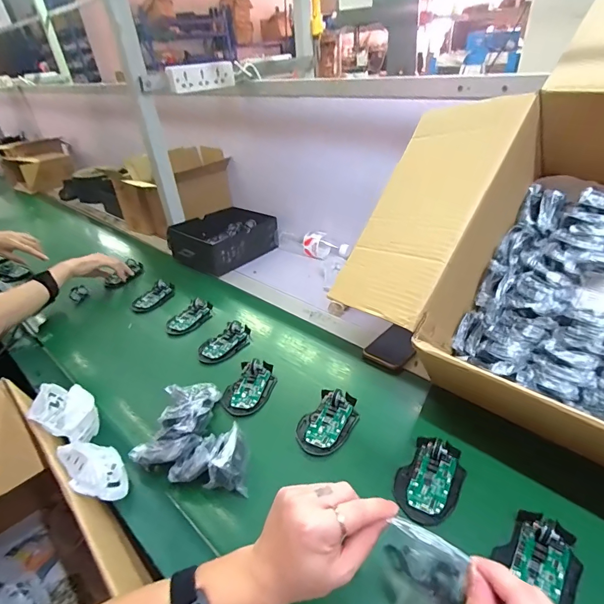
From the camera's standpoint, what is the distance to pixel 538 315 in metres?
0.537

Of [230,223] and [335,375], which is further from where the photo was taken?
[230,223]

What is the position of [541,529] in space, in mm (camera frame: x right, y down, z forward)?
(257, 245, 392)

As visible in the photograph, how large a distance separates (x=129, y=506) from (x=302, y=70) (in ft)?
3.843

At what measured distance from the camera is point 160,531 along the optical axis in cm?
45.4

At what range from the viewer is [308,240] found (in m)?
1.016

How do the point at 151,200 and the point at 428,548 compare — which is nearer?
the point at 428,548

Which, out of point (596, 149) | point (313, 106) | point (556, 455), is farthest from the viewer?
point (313, 106)

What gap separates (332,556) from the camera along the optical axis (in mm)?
305

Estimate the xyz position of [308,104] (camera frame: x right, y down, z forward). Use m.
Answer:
(0.016, -0.456, 0.938)

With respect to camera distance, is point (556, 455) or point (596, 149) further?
point (596, 149)

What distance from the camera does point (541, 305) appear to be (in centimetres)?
54.1

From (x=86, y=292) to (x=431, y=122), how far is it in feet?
2.798

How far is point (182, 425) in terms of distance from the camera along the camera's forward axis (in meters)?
0.517

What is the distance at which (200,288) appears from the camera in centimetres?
94.0

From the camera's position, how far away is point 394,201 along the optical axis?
0.609 meters

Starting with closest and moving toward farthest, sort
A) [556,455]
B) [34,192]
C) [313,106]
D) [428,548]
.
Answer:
[428,548] < [556,455] < [313,106] < [34,192]

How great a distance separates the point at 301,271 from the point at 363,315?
0.761 feet

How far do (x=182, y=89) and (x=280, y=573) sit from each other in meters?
0.944

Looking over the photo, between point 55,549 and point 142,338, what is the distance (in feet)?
1.418

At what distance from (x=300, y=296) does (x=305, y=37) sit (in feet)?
2.520

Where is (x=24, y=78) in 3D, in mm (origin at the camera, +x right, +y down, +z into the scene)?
(-1297, -1036, 1904)

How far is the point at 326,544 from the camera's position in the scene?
1.004ft
